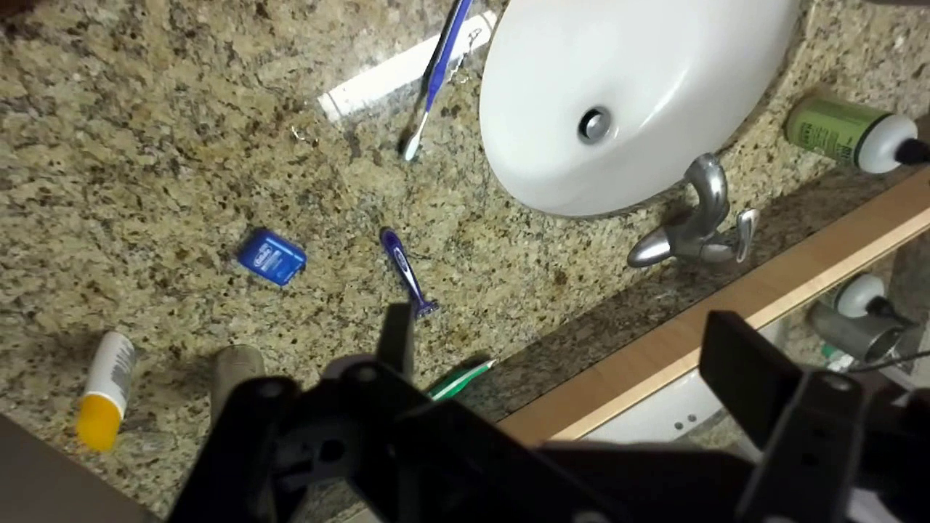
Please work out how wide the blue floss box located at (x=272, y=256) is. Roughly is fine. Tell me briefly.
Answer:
Close to 2 in.
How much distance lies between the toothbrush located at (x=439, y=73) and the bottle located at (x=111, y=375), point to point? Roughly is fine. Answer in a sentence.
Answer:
It's about 15 in.
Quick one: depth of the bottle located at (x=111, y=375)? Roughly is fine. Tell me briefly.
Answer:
Estimated at 18 in.
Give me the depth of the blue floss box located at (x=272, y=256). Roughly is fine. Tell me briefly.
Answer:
Somewhere near 20 in.
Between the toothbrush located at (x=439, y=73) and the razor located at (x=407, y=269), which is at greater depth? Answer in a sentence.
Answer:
The razor is more distant.
